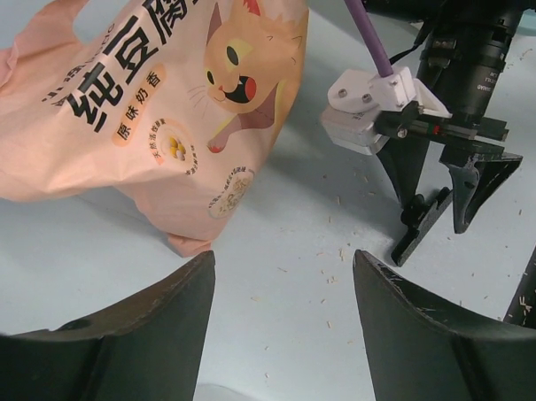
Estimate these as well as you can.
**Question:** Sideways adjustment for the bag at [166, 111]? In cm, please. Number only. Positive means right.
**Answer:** -7.3

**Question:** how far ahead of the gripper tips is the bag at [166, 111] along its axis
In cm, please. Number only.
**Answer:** 10.2

